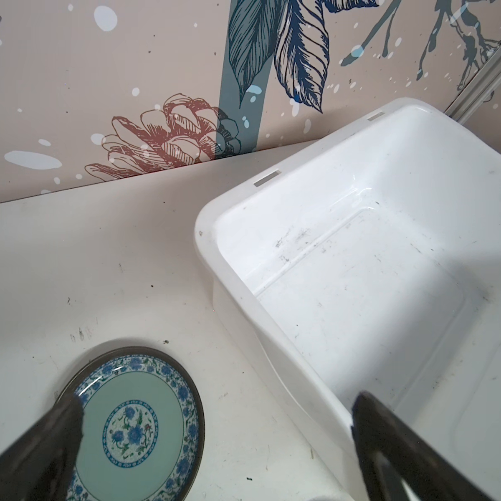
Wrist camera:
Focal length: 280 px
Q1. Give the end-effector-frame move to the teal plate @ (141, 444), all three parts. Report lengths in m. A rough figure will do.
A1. Left: 0.07 metres; down: 0.20 metres; forward: 0.11 metres

